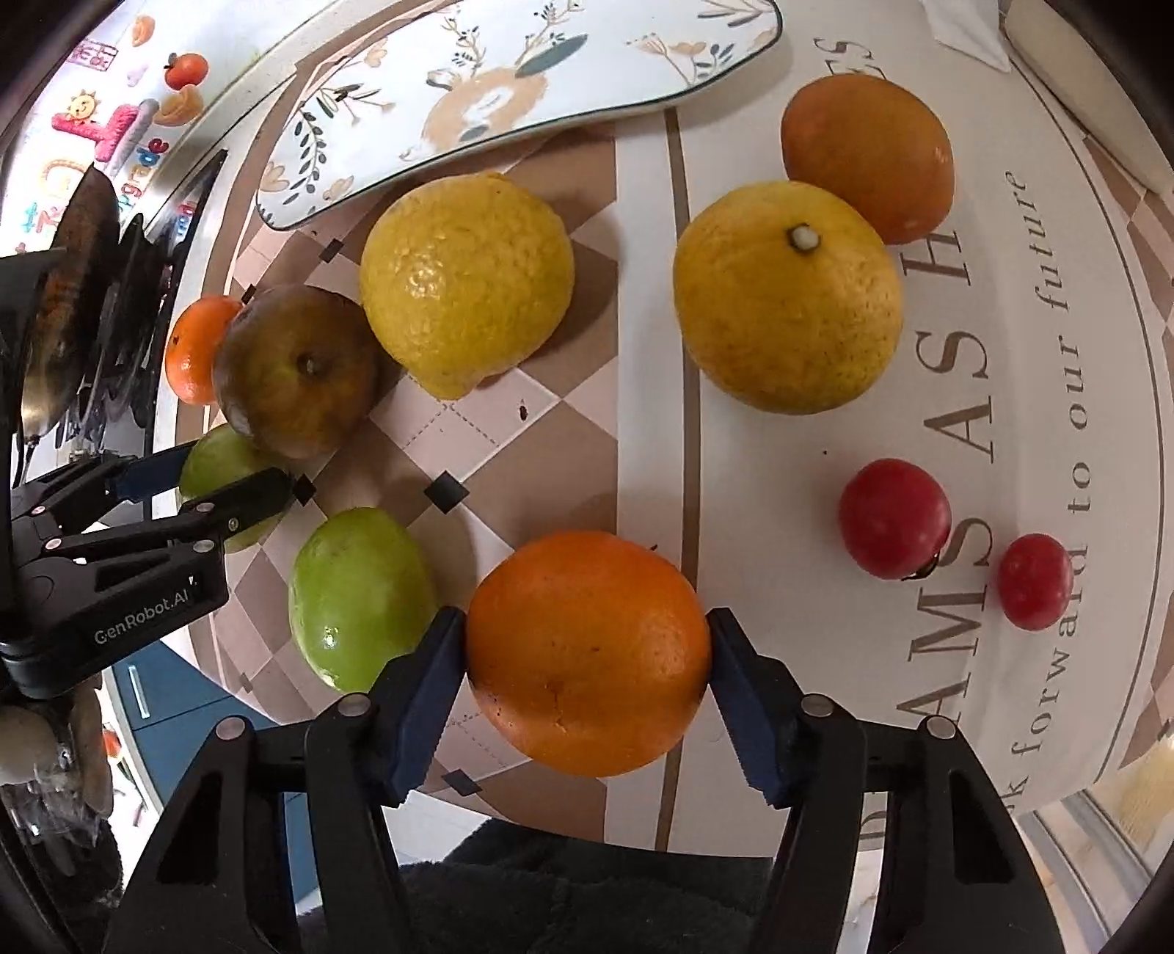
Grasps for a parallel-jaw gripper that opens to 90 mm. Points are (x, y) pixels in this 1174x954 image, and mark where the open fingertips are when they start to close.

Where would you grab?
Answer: [[639, 277], [920, 376]]

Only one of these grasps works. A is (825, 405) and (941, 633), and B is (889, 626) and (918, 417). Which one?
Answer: B

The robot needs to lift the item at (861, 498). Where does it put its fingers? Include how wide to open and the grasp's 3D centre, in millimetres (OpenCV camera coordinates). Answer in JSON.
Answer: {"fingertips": [[820, 639], [948, 409]], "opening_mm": 72, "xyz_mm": [80, 7, 98]}

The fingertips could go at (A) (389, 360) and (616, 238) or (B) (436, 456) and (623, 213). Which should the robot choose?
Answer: A

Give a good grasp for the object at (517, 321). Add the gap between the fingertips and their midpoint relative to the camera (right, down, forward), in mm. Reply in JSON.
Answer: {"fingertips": [[396, 412], [577, 188]], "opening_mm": 81, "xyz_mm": [-28, -55, 112]}

